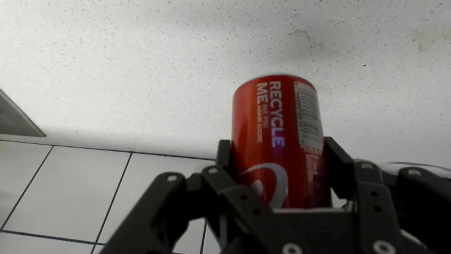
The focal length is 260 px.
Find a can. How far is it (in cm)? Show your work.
Pixel: (275, 134)
Edges: (231, 147), (323, 139)
Span in pixels = sqrt((323 - 231)**2 + (147 - 139)**2) = 92 px
Real span ~ 5.2 cm
Depth = focal length * real span / span in pixels = 260 * 5.2 / 92 = 14.7 cm
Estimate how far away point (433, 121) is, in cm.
41.2
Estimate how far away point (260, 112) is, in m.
0.144
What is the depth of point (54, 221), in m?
0.524
